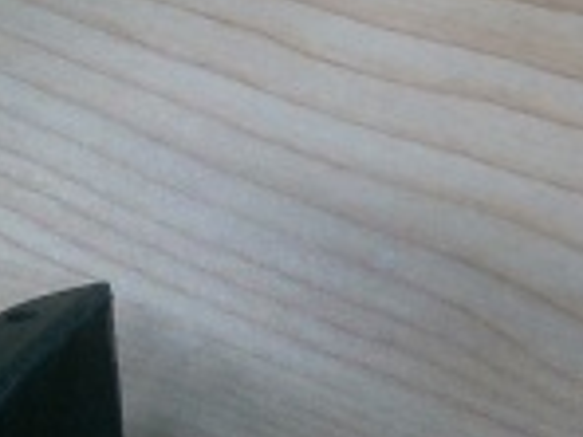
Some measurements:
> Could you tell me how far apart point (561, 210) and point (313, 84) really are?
0.042 m
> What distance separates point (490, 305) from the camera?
0.109 m
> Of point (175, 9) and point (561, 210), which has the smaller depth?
point (561, 210)
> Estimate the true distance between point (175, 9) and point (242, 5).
0.011 m
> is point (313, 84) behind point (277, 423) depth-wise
yes
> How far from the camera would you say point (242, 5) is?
0.142 m
